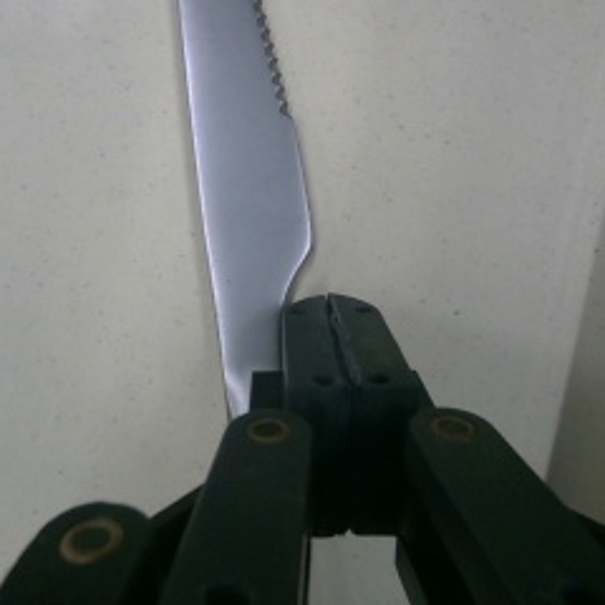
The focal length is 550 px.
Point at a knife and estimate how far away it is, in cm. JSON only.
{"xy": [248, 155], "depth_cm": 11.2}
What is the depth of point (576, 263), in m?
0.115
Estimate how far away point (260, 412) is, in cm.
7.4
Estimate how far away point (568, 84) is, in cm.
11.6
